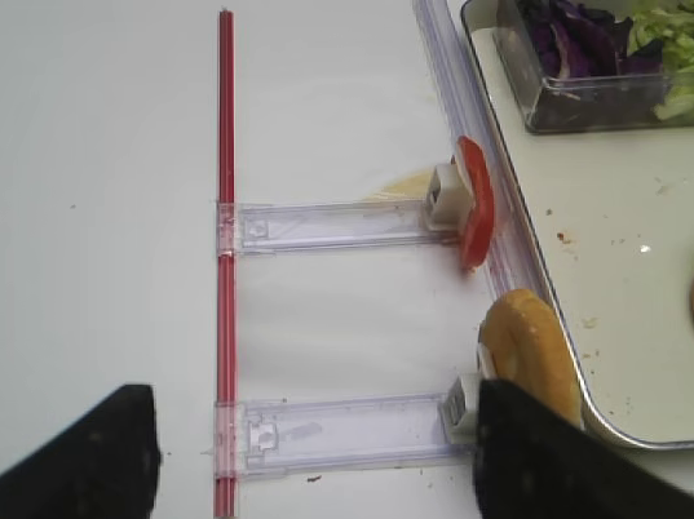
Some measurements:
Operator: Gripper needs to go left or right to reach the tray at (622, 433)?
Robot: right
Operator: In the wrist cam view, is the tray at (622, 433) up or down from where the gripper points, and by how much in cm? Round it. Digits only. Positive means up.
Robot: -11
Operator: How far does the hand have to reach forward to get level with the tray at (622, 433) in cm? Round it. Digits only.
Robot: 16
